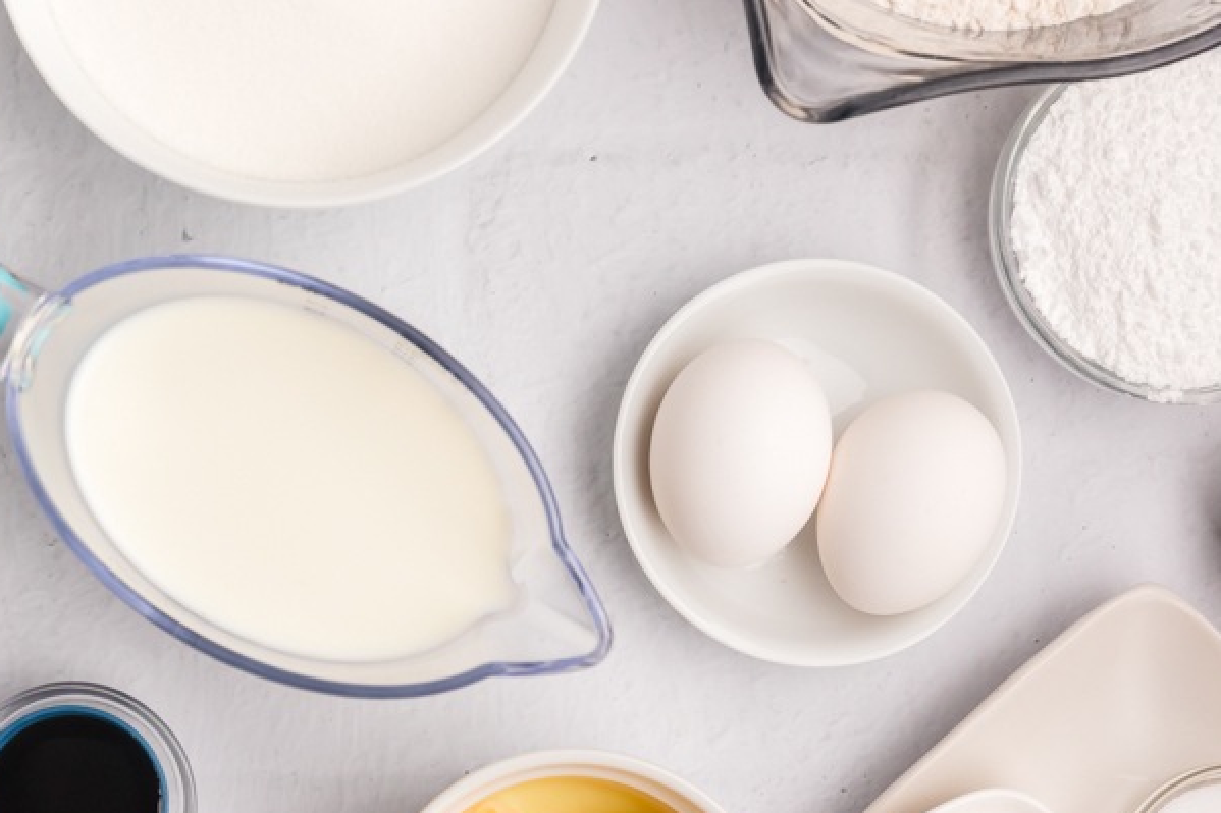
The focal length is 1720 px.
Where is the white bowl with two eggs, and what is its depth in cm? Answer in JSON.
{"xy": [851, 375], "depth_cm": 44.8}
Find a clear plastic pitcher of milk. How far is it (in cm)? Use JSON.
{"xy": [276, 473], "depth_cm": 39.4}
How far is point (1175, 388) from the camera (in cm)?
44.1
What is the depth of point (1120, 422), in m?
0.460
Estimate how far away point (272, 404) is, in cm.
39.5
